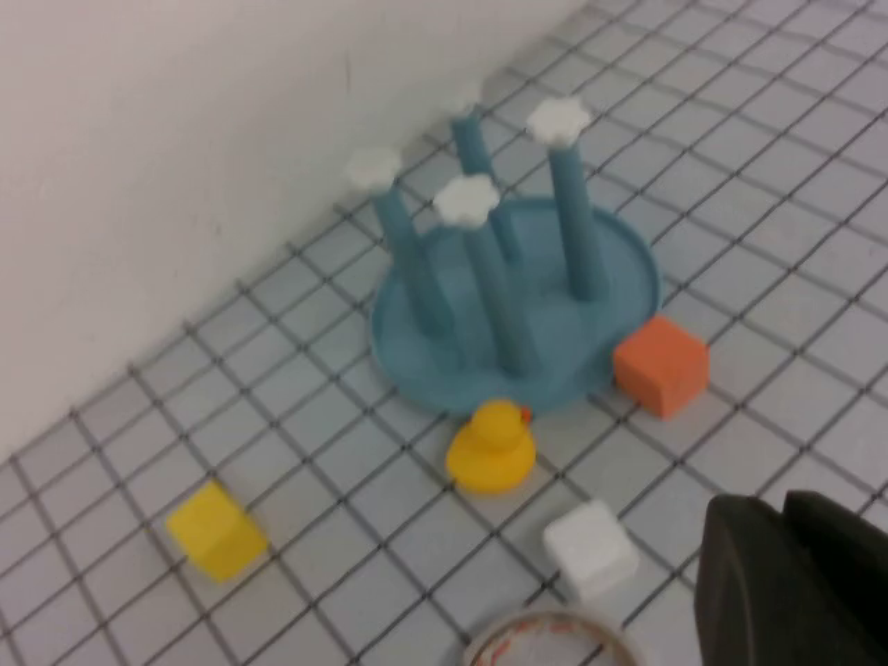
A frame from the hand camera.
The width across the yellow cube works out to 5 cm.
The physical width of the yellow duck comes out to 5 cm.
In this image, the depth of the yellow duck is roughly 46 cm.
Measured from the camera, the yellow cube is 46 cm away.
